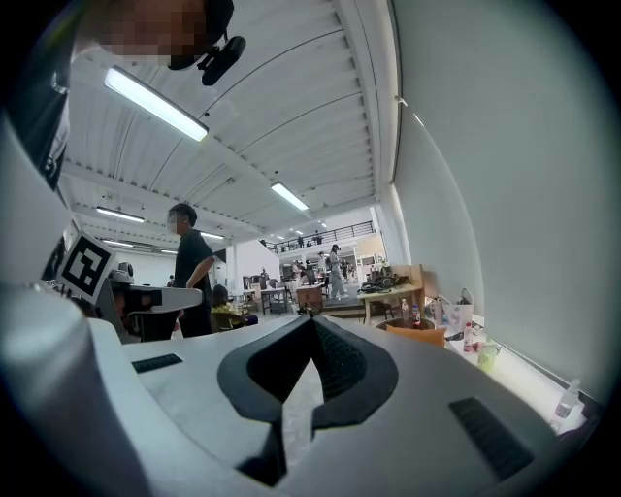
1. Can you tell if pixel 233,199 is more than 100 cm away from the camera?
yes
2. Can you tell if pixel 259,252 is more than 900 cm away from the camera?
no
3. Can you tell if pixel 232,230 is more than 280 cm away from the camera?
yes
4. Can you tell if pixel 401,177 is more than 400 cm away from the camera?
no
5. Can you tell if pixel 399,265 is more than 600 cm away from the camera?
no
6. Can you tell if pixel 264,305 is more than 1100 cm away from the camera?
no
